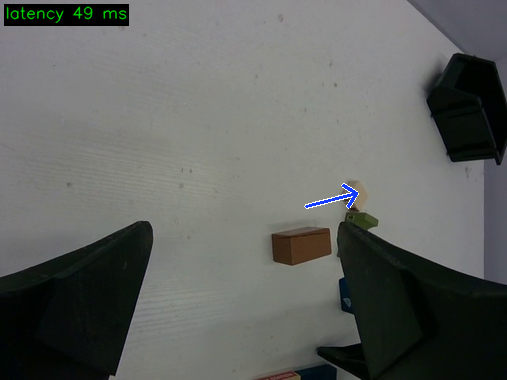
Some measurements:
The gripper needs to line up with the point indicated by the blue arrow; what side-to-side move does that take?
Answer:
Right: 13.6 centimetres
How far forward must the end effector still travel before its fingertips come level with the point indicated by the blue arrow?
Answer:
18.3 centimetres
